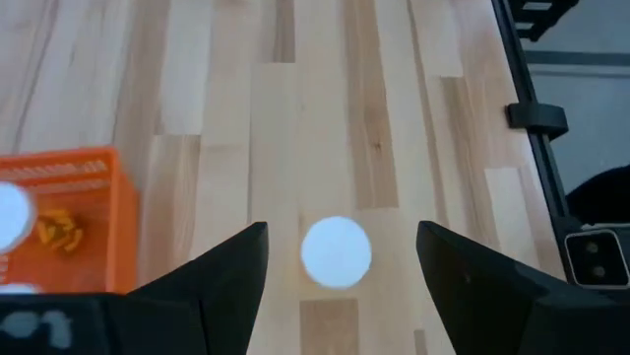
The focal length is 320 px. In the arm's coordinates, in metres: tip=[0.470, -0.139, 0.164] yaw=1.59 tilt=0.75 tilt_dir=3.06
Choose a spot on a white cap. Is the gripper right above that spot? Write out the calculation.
White cap: pixel (336, 252)
Where the gripper would land: (319, 271)
Gap right in the image ≈ 0.010 m
Gap up in the image ≈ 0.012 m
Image right, in the arm's axes = (cos(yaw), sin(yaw)) = (cos(1.59), sin(1.59)) = (-0.019, 1.000)
Image up, in the arm's axes = (-sin(yaw), cos(yaw)) = (-1.000, -0.019)
Move = gap right × image right + gap up × image up = 0.010 × (-0.019, 1.000) + 0.012 × (-1.000, -0.019) = (-0.012, 0.010) m
New position = tip + move = (0.470, -0.139) + (-0.012, 0.010) = (0.458, -0.129) m
Length of the move = √((-0.012)² + 0.010²) = 0.016 m
Lined up (within 0.02 m)? 0.016 < 0.02, so yes
